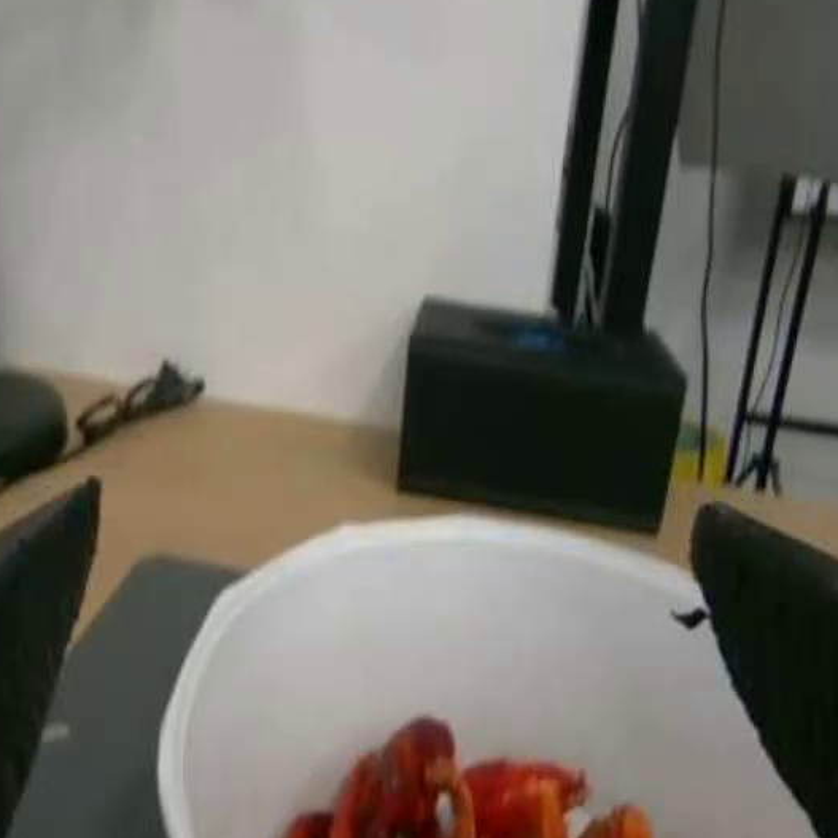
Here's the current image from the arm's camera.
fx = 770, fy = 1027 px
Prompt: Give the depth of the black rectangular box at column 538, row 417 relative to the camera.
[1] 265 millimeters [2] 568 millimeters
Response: [2] 568 millimeters

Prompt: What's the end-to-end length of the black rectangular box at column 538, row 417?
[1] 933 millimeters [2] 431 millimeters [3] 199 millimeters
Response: [3] 199 millimeters

